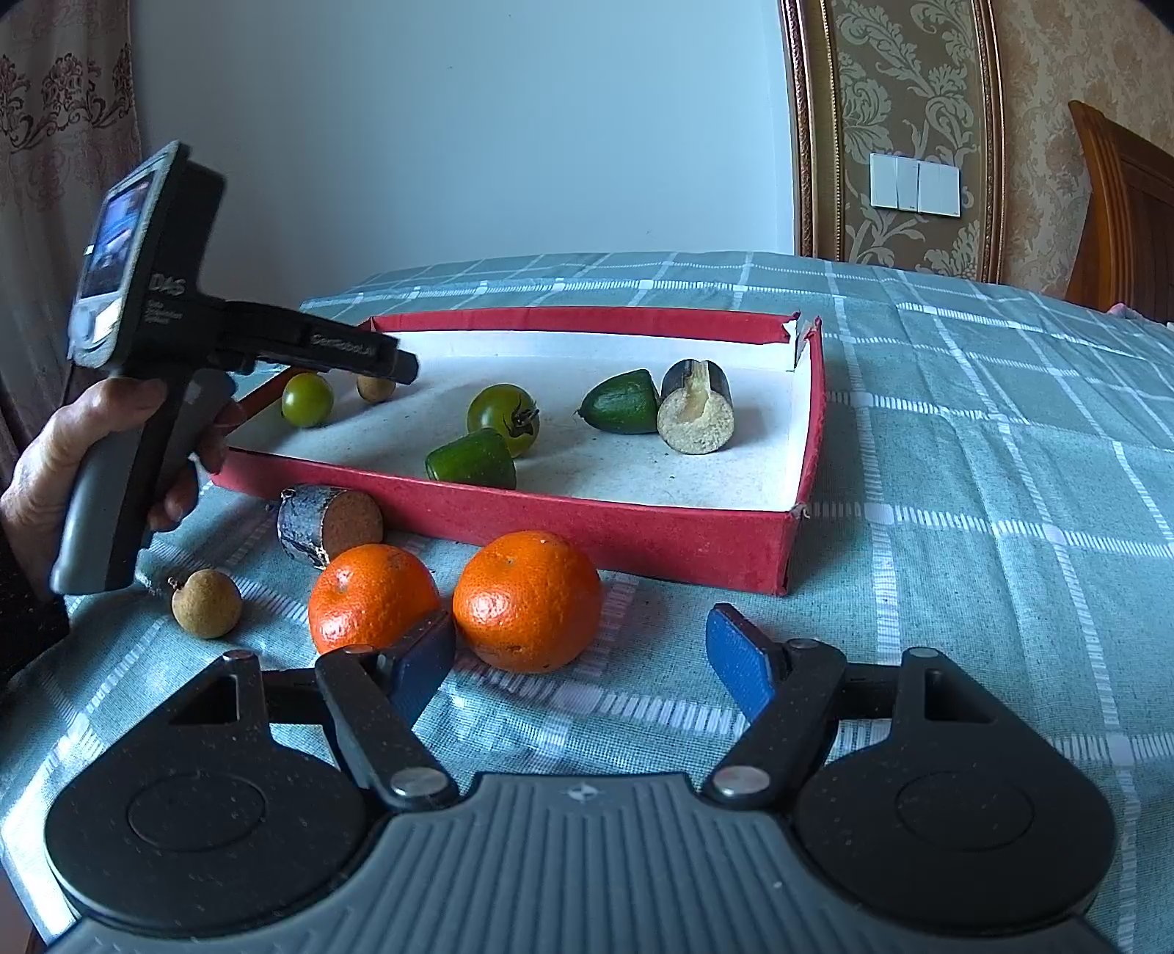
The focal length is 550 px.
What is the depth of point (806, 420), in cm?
23.4
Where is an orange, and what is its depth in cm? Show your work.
Position in the image: (527, 601)
Endpoints: (465, 635), (594, 568)
Span in pixels = sqrt((594 - 465)^2 + (635 - 568)^2) = 145 px
Physical span: about 4.1 cm
Distance from the camera = focal length * physical span / span in pixels = 550 * 4.1 / 145 = 15.6 cm
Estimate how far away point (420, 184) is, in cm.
81.5
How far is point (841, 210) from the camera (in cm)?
70.1
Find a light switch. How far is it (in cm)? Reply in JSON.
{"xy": [882, 166], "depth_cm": 64.8}
